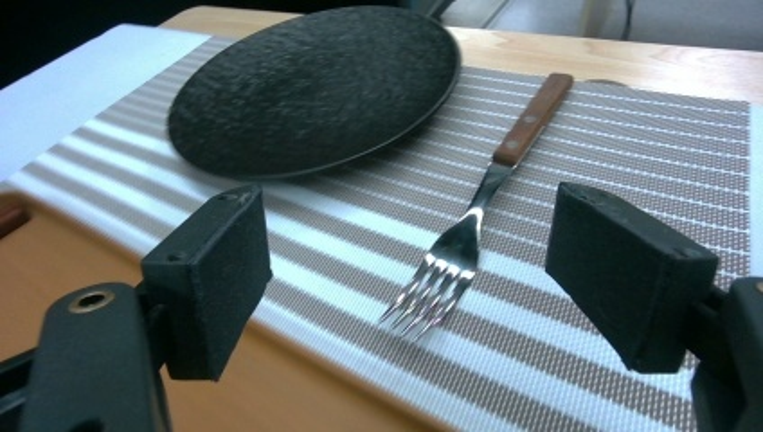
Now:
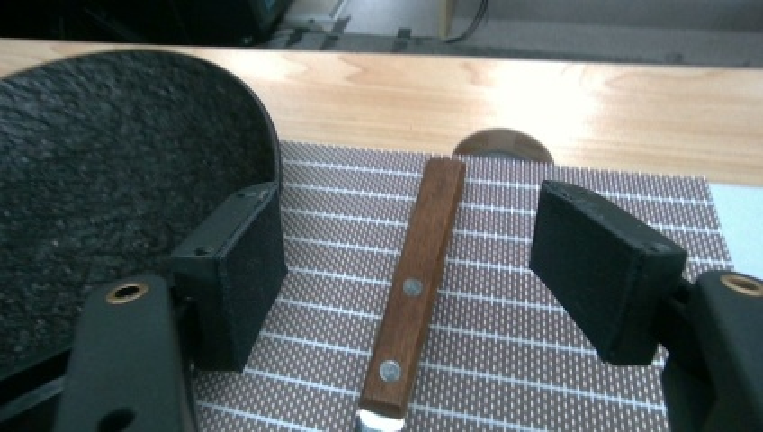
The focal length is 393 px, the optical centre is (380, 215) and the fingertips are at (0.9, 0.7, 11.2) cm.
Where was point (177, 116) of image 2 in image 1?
[396, 41]
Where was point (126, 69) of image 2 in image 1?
[367, 16]
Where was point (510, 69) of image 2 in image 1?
[621, 47]
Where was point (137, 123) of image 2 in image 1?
[369, 44]
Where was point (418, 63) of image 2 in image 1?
[551, 39]
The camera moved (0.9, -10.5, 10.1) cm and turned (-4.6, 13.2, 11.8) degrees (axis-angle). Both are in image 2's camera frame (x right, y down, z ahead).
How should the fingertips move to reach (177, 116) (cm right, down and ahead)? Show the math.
Same point in image 1: (396, 41)
Lens distortion: small
Without the rotation = (396, 41) rotated by (4.6, -13.2, -11.8) degrees = (262, 6)
Disparity in y = 6 − 116 = -110 px
Pixels from centre = 6 − 215 = -209 px
Depth = (focal length × move down − pixels from centre × move ahead) ÷ disparity = (393 × (-10.5) − (-209) × 10.1) ÷ (-110) = (-4126.5 − (-2110.9)) ÷ (-110) = -2015.6 ÷ (-110) = 18.3 cm
Right of the camera = (x − centre x) × depth ÷ focal length = (177 − 380) × 18.3 ÷ 393 = -9.5 cm
Down from the camera = (y − centre y) × depth ÷ focal length = (116 − 215) × 18.3 ÷ 393 = -4.6 cm
From the fingertips = (right, down, depth) − fingertips = (-9.5, -4.6, 18.3) − (0.9, 0.7, 11.2) = (-10.4, -5.3, 7.1) cm
Between the fingers? no
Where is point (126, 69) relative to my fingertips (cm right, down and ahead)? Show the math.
Same point in image 1: (367, 16)
Lens distortion: small
Without the rotation = (367, 16) rotated by (4.6, -13.2, -11.8) degrees = (223, -19)
Disparity in x = 223 − 126 = 97 px
Pixels from centre = 223 − 380 = -157 px
Depth = (focal length × move right − pixels from centre × move ahead) ÷ disparity = (393 × 0.9 − (-157) × 10.1) ÷ 97 = (353.7 − (-1585.7)) ÷ 97 = 1939.4 ÷ 97 = 20.0 cm
Right of the camera ≈ -13.1 cm
Down from the camera ≈ -7.5 cm
From the fingertips = (right, down, depth) − fingertips = (-13.1, -7.5, 20.0) − (0.9, 0.7, 11.2) = (-14.0, -8.2, 8.8) cm
Between the fingers? no
